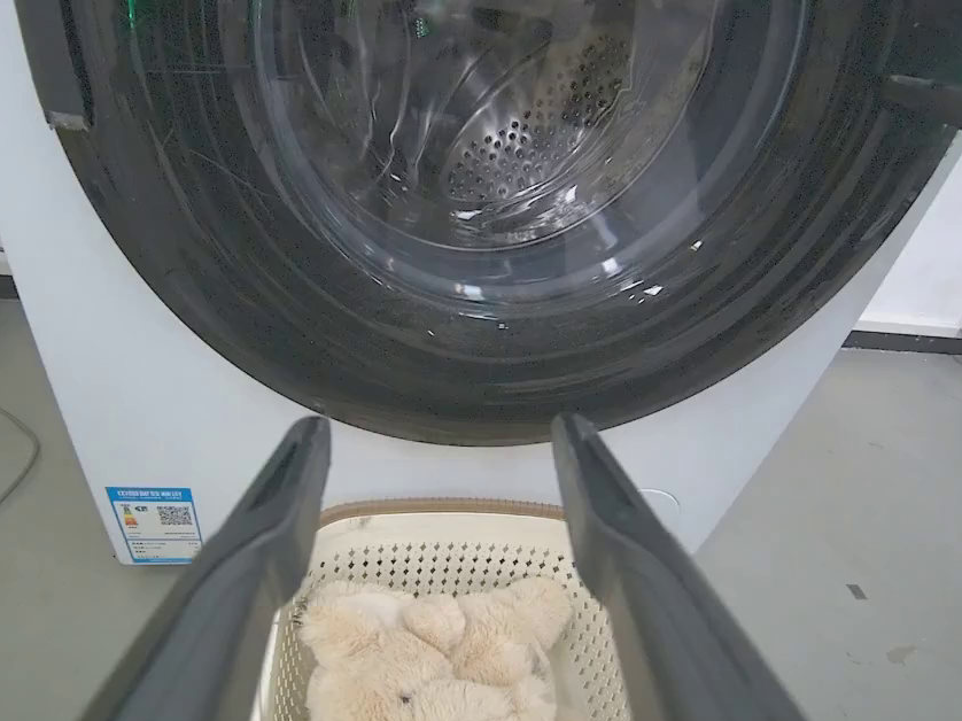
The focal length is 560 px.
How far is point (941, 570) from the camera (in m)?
0.73
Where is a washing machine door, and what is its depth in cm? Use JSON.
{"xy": [435, 366], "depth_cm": 39.7}
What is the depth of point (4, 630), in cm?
51.1
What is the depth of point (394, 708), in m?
0.37
